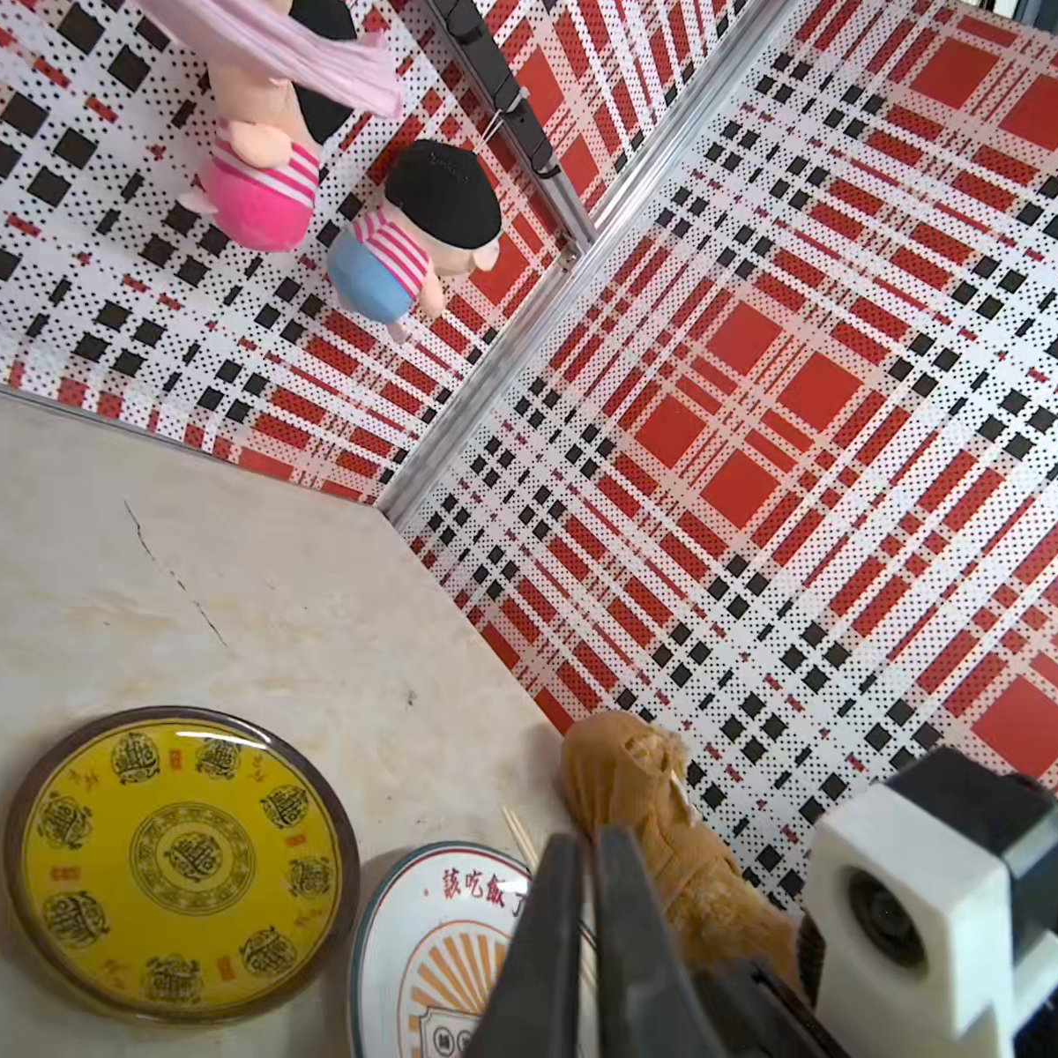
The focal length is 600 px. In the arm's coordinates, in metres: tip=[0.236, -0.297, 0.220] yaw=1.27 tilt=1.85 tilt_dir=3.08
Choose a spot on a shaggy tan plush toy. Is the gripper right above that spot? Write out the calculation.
Shaggy tan plush toy: at (625, 762)
Going straight down, the gripper lands: below the picture
Offset right in the picture ≈ 0.128 m
Offset up in the picture ≈ 0.367 m
Picture right, in the arm's axes = (cos(yaw), sin(yaw)) = (cos(1.27), sin(1.27)) = (0.296, 0.955)
Picture up, in the arm's axes = (-sin(yaw), cos(yaw)) = (-0.955, 0.296)
Move = offset right × picture right + offset up × picture up = 0.128 × (0.296, 0.955) + 0.367 × (-0.955, 0.296) = (-0.313, 0.231) m
Target = tip + move = (0.236, -0.297) + (-0.313, 0.231) = (-0.077, -0.066) m
Length of the move = √((-0.313)² + 0.231²) = 0.389 m
Lined up (within 0.02 m)? 0.389 ≥ 0.02, so no
